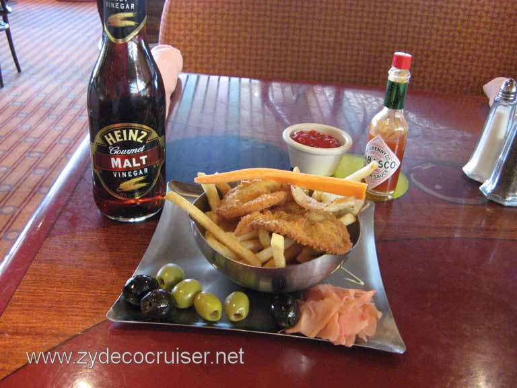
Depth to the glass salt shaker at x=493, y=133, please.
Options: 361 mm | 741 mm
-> 741 mm
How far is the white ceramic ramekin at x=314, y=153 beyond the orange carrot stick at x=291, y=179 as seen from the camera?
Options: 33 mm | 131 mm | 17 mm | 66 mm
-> 131 mm
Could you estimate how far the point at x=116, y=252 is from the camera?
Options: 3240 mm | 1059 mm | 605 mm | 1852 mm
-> 605 mm
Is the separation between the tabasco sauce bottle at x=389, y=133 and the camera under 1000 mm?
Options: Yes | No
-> Yes
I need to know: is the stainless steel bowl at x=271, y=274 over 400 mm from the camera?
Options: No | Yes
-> Yes
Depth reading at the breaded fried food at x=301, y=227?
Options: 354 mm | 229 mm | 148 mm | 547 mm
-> 547 mm
